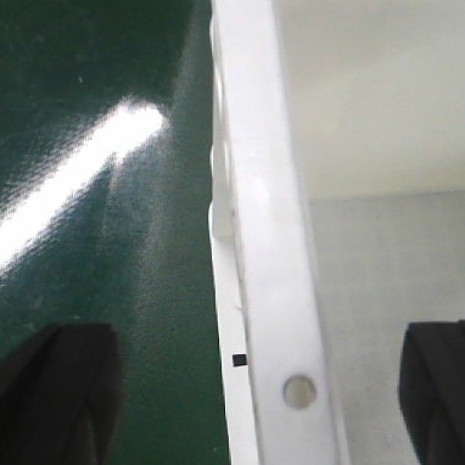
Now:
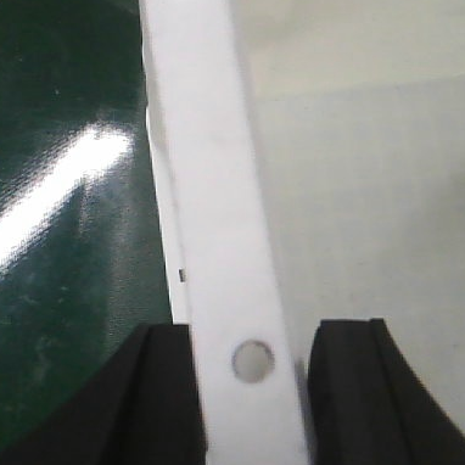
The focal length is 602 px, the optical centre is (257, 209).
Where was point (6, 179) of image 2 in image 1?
[16, 182]
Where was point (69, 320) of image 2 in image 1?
hidden
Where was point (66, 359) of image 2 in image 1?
hidden
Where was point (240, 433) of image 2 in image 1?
moved
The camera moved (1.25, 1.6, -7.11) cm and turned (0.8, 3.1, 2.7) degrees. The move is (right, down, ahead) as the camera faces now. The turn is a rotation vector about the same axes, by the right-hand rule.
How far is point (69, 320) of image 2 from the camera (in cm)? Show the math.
Match in image 1: hidden, so can't triangulate
Depth ~ 38.4 cm
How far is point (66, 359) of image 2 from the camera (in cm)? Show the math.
Match in image 1: hidden, so can't triangulate
Depth ~ 37.5 cm
